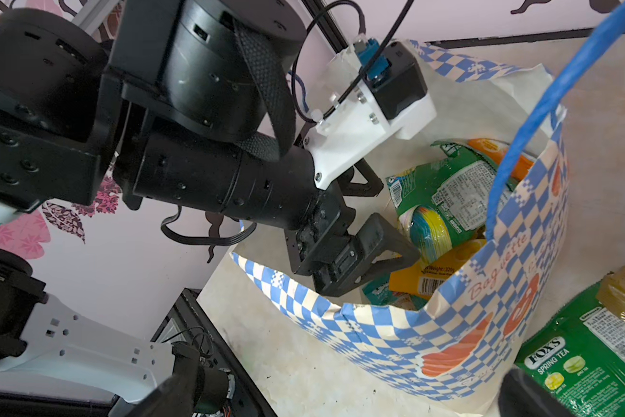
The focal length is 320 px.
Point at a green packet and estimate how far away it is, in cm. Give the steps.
Location: (441, 191)
Edges: (424, 164), (472, 238)
Size in the image = sqrt((472 - 424)^2 + (238 - 164)^2) = 88 px
Physical size ≈ 10.2 cm
Distance = focal length * physical size / size in the image = 320 * 10.2 / 88 = 37.1 cm
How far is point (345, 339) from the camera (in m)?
0.213
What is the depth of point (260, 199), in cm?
20.8
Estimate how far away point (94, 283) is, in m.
0.657
